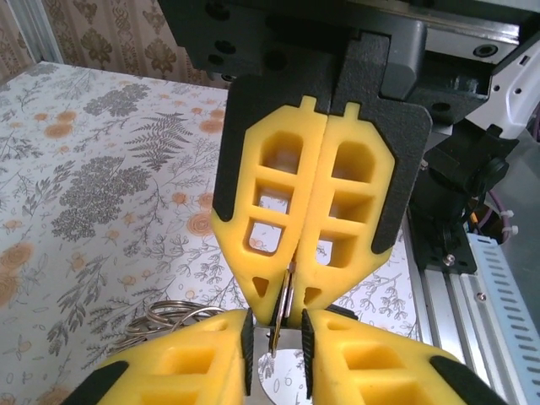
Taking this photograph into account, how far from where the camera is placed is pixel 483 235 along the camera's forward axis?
1.464 ft

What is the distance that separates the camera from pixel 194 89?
647 millimetres

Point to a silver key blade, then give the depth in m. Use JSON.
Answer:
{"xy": [276, 336], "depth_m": 0.095}

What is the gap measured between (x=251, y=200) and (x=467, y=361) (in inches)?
13.46

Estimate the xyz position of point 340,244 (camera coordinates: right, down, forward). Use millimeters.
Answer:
(20, 12, 99)

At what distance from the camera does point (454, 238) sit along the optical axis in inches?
16.43

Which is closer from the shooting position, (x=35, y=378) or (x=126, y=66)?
(x=35, y=378)

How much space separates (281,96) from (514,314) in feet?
1.350

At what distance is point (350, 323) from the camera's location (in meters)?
0.080

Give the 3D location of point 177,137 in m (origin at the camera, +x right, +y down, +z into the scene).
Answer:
(-0.154, -0.105, 0.530)

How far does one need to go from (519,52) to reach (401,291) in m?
0.319

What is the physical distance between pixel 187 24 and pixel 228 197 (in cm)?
5.0

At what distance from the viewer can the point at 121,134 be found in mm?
522

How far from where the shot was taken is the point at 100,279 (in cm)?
34.5

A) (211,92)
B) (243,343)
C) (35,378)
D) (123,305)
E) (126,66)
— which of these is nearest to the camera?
(243,343)

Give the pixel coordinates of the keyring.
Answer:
(287, 291)

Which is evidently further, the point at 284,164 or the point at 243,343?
the point at 284,164

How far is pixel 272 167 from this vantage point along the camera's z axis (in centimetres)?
10.2

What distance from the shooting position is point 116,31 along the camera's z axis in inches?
26.33
